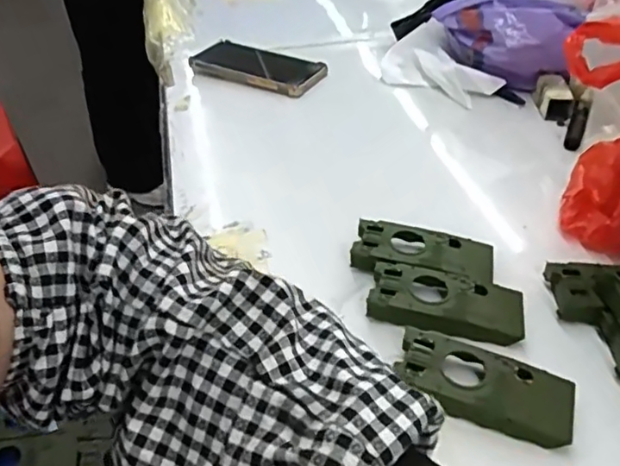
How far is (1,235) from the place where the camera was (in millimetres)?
256

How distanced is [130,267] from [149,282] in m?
0.01

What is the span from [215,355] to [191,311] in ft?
0.07

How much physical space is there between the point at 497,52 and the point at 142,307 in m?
0.54

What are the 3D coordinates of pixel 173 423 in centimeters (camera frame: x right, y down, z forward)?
(-6.0, 8.3, 25.8)

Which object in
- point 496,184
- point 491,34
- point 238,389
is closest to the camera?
point 238,389

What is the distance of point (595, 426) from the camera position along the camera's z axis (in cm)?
35.2

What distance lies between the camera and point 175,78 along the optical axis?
2.410 ft

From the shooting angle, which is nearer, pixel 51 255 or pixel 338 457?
pixel 338 457

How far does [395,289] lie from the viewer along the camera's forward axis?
1.392 ft

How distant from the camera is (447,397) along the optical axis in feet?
1.15

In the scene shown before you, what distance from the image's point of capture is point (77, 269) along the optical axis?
0.27 m

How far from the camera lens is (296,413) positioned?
22.4 centimetres

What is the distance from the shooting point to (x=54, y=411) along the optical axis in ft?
0.88

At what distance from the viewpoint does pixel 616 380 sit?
0.38m

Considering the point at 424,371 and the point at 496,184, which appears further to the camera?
the point at 496,184

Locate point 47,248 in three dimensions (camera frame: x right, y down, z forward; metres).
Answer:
(-0.114, 0.007, 0.254)

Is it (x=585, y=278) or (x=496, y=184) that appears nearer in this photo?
(x=585, y=278)

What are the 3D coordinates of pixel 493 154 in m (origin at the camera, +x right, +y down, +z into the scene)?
(0.228, -0.097, 0.750)

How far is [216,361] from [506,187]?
605 mm

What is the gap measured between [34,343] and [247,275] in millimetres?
94

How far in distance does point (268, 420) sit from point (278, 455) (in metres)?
0.02

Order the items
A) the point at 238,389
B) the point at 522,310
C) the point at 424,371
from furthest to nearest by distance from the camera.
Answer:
the point at 522,310 → the point at 424,371 → the point at 238,389
